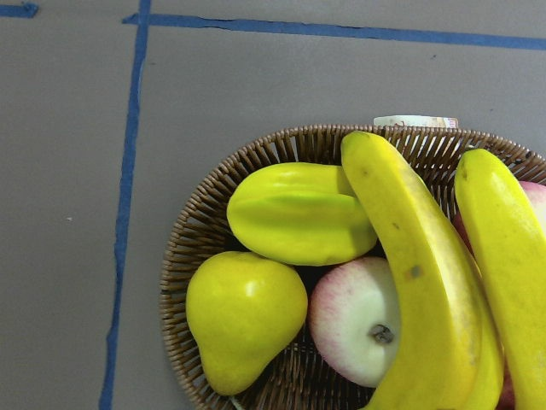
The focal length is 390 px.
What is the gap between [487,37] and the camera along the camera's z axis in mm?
331

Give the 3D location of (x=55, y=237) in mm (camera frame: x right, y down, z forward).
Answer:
(-172, 27, 309)

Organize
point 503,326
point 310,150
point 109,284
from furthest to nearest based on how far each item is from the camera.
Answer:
point 109,284 → point 310,150 → point 503,326

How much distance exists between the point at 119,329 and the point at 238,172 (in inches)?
6.07

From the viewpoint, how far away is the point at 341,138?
274 mm

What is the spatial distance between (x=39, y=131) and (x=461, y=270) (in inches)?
12.56

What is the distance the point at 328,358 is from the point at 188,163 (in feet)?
0.586

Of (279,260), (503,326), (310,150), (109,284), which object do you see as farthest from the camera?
(109,284)

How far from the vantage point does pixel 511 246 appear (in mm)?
191

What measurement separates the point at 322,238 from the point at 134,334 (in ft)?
0.555

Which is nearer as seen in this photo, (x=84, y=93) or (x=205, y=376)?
(x=205, y=376)

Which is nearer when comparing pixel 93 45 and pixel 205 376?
pixel 205 376

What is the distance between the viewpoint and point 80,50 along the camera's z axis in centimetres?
32.1

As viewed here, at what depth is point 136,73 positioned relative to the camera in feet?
1.053

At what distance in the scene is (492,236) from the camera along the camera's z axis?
19.7 cm

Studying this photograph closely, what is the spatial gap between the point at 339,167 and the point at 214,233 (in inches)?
4.05

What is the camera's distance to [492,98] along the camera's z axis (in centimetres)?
32.6

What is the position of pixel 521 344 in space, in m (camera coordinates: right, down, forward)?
(0.114, 0.065, 0.180)

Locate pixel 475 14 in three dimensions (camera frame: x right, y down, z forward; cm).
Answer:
(17.0, -16.0, 33.2)

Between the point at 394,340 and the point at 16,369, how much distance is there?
11.05 inches

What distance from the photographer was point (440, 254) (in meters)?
0.199

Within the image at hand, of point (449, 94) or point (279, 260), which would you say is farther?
point (449, 94)

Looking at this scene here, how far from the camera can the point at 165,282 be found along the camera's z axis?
266mm
